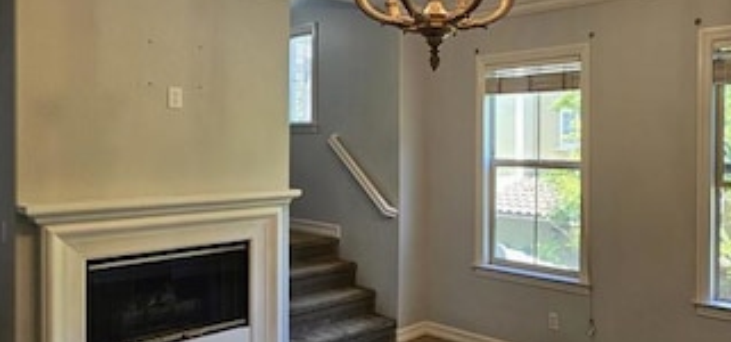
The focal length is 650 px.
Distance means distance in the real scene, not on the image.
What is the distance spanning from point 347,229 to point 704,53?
2.89 meters

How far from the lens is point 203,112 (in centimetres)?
361

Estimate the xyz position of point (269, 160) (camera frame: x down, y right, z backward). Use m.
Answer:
(-0.06, -0.53, -3.88)

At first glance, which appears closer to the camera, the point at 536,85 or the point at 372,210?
the point at 536,85

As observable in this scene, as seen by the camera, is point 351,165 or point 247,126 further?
point 351,165

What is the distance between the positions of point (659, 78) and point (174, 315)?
2.90 metres

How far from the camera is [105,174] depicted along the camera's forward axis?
3.31 metres

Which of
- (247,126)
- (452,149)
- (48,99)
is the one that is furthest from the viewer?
(452,149)

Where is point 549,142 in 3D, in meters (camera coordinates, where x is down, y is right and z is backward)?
(-0.19, 1.21, -4.07)

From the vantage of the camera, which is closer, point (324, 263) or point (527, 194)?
point (527, 194)

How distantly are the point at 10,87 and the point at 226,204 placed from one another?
1108mm

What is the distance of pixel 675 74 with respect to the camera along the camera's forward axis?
10.9 ft

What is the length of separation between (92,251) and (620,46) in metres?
2.96

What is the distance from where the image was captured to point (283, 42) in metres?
3.92

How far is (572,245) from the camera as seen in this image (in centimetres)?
397

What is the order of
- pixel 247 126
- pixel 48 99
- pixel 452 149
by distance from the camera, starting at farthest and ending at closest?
pixel 452 149
pixel 247 126
pixel 48 99

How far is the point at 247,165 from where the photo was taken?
379cm

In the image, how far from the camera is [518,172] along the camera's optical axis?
4.25 metres

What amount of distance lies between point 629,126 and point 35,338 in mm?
3157

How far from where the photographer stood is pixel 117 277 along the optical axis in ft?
11.1

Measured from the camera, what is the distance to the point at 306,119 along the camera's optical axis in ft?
18.3

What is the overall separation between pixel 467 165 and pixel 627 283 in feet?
4.45

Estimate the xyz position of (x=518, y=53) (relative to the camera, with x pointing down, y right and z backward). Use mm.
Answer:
(-770, 1010, -4119)
